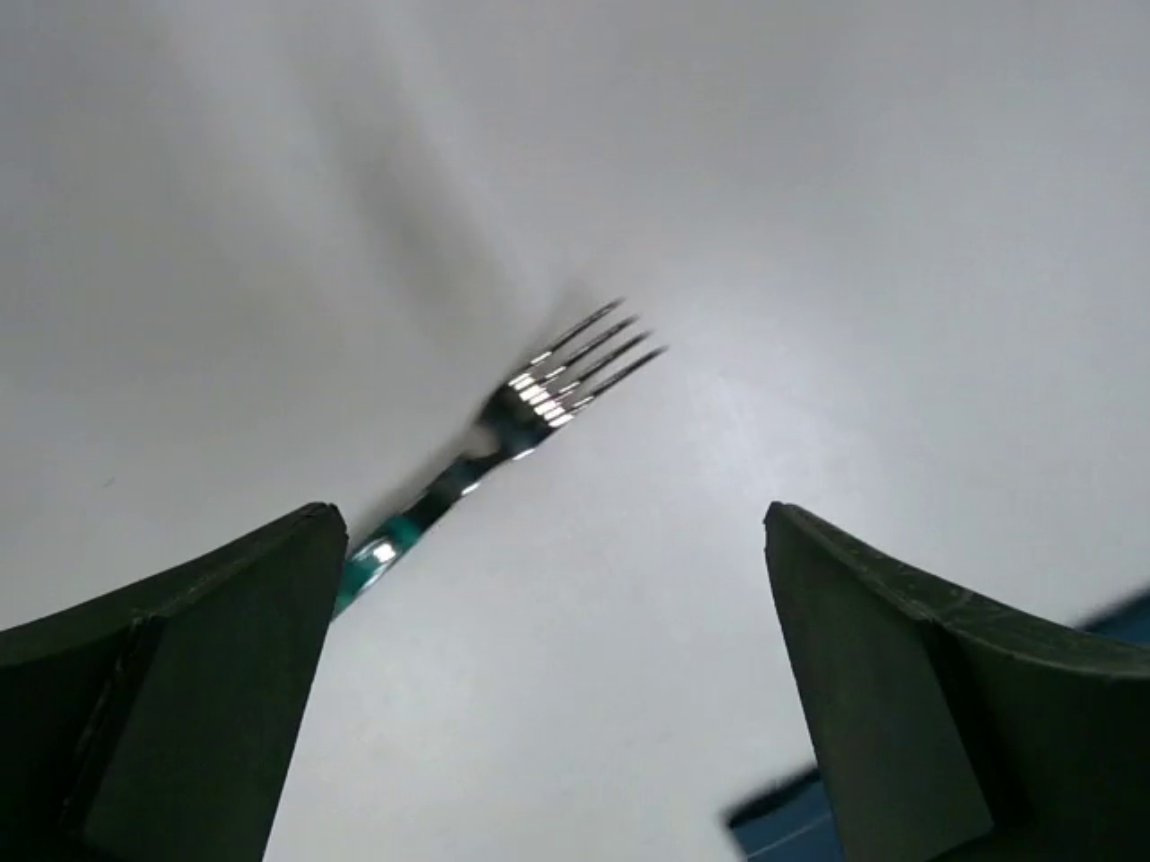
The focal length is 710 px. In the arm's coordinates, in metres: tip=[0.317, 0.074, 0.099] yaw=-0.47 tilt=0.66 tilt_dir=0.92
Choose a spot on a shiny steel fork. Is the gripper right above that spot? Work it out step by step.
Shiny steel fork: pixel (557, 385)
Where the gripper would land: (525, 424)
Error right in the image ≈ 0.012 m
Error up in the image ≈ 0.013 m
Image right, in the arm's axes = (cos(yaw), sin(yaw)) = (cos(-0.47), sin(-0.47)) = (0.892, -0.453)
Image up, in the arm's axes = (-sin(yaw), cos(yaw)) = (0.453, 0.892)
Move = error right × image right + error up × image up = 0.012 × (0.892, -0.453) + 0.013 × (0.453, 0.892) = (0.017, 0.006) m
Target = tip + move = (0.317, 0.074) + (0.017, 0.006) = (0.334, 0.080) m
Length of the move = √(0.017² + 0.006²) = 0.018 m
Lined up (within 0.02 m)? 0.018 < 0.02, so yes
